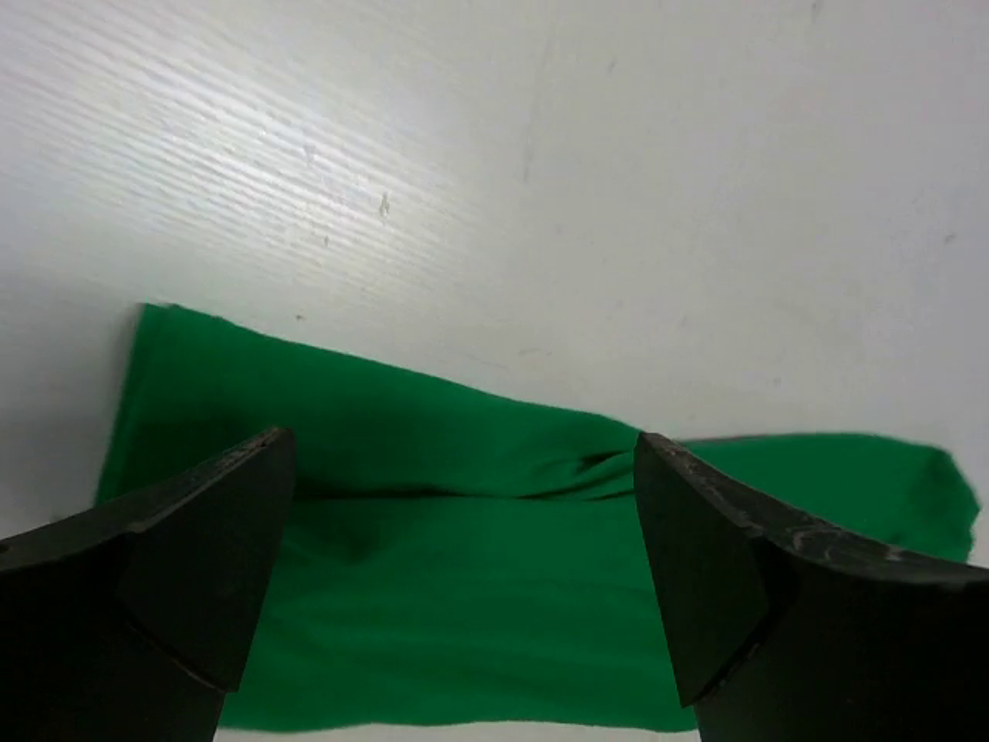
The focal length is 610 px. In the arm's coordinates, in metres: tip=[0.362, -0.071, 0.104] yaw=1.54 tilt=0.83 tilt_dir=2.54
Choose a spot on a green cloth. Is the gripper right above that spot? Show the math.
Green cloth: at (461, 578)
Going straight down, the gripper lands at: (350, 379)
Error right in the picture: about 0.043 m
Error up in the picture: about -0.092 m
Picture right, in the arm's axes = (cos(yaw), sin(yaw)) = (cos(1.54), sin(1.54)) = (0.031, 1.000)
Picture up, in the arm's axes = (-sin(yaw), cos(yaw)) = (-1.000, 0.031)
Move = error right * picture right + error up * picture up = 0.043 * (0.031, 1.000) + (-0.092) * (-1.000, 0.031) = (0.093, 0.040) m
New position = tip + move = (0.362, -0.071) + (0.093, 0.040) = (0.455, -0.031) m
Length of the move = sqrt(0.093^2 + 0.040^2) = 0.101 m
Lined up (within 0.02 m)? 0.101 >= 0.02, so no
